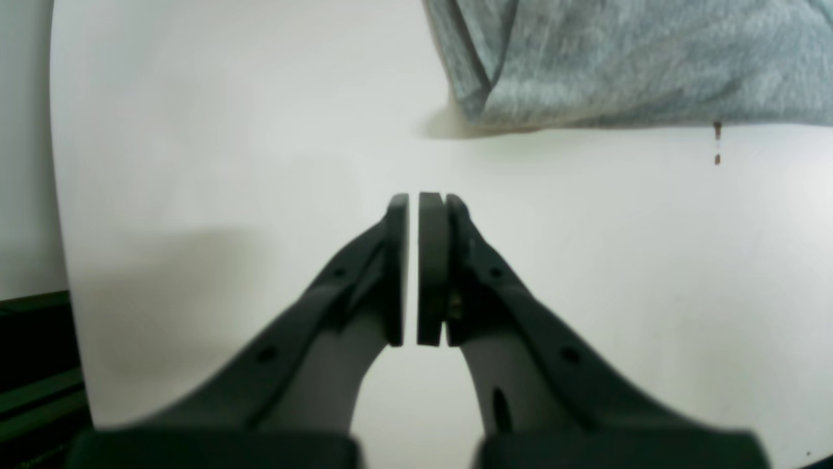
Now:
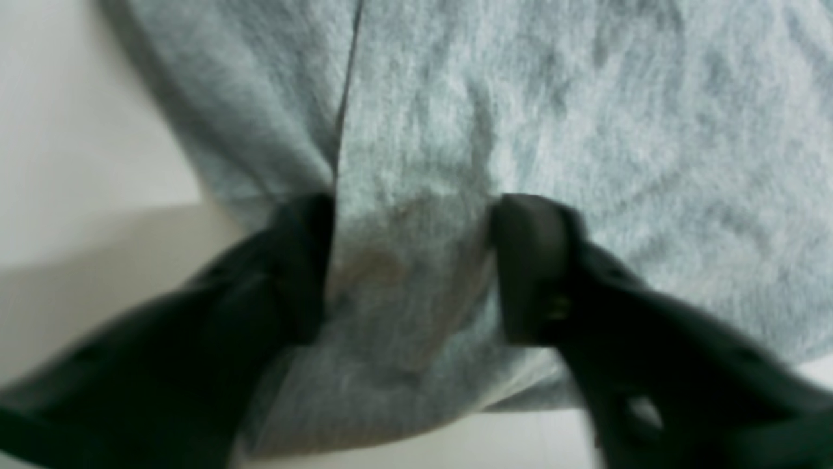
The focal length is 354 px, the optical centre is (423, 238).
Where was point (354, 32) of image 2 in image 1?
out of view
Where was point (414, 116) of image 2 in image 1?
out of view
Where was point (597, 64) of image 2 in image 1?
out of view
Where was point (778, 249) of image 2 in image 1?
out of view
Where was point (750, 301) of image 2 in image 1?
out of view
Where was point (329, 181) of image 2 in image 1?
out of view
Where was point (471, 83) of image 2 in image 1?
out of view
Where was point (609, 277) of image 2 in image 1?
on the gripper
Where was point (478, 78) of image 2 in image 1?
out of view
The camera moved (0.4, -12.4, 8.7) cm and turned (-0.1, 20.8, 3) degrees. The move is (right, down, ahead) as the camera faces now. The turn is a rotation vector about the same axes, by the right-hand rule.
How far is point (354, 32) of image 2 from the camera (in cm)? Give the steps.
Same point in image 1: out of view, so can't triangulate
Depth: about 11.1 cm
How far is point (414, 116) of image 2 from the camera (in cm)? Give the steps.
Same point in image 1: out of view, so can't triangulate
Depth: about 10.8 cm
